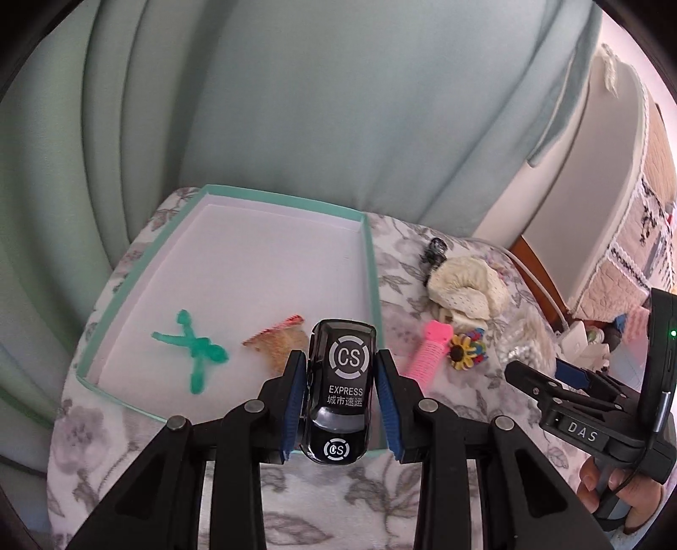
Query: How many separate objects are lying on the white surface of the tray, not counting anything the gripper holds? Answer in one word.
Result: Two
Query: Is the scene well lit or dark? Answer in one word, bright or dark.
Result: Bright
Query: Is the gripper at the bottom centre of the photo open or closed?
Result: Closed around an object
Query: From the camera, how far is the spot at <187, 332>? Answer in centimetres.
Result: 17.3cm
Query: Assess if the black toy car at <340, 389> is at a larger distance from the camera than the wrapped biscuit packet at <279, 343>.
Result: no
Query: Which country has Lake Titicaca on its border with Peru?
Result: Bolivia shares Lake Titicaca with Peru.
